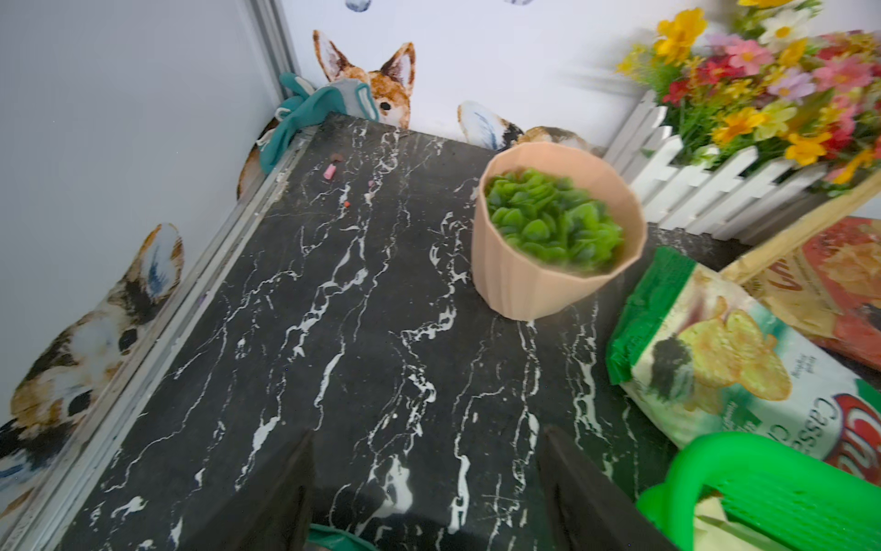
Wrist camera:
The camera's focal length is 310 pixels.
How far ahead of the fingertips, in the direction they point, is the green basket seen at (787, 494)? 5.7 cm
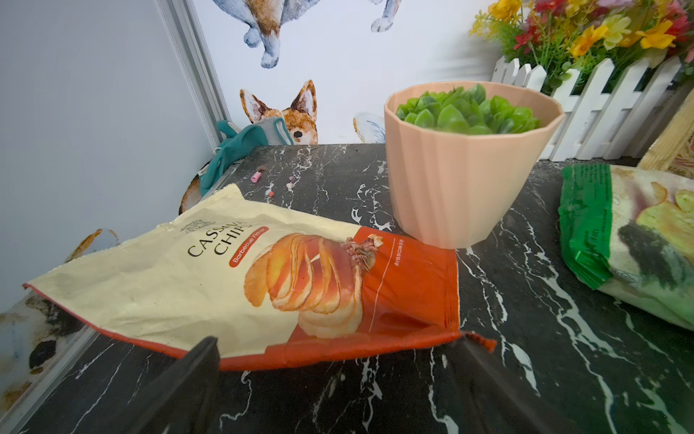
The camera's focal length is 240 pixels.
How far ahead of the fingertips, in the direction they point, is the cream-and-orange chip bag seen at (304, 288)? 8.5 cm
